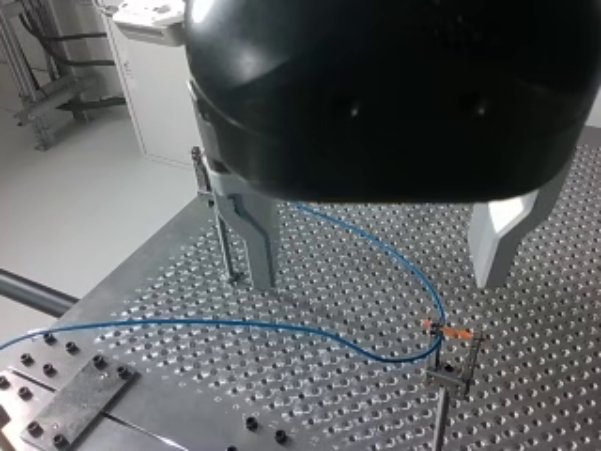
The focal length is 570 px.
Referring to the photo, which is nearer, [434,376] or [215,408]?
[434,376]

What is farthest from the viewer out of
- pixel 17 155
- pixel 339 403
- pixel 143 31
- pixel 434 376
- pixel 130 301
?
pixel 17 155

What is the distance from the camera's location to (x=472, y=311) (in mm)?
589

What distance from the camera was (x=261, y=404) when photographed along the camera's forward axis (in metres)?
0.521

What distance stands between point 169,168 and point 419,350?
174.1 cm

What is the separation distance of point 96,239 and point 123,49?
24.53 inches

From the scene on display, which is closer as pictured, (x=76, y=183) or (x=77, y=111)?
(x=76, y=183)

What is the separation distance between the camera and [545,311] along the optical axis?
22.99 inches

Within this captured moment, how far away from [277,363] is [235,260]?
0.163m

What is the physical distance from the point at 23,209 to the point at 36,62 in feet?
2.136

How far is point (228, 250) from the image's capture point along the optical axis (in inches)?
24.91

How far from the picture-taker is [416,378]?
0.528m

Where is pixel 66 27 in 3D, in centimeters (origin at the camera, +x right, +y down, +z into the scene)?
(-88.7, -75.4, 225.2)

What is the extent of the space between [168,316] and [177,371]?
0.076 meters

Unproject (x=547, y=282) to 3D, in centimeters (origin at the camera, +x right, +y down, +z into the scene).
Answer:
(27.2, 6.3, 61.6)

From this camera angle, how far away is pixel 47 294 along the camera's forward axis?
69.3cm

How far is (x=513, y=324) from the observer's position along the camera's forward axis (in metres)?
0.572

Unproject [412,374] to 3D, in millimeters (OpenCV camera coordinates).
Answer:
(106, 141, 532)

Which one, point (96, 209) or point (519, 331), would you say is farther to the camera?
point (96, 209)

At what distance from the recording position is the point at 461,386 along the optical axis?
382mm

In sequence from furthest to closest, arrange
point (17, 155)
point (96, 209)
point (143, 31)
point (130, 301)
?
point (17, 155) > point (96, 209) > point (130, 301) > point (143, 31)

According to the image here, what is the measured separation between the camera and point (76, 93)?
2.350 m

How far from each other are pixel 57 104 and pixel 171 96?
621mm
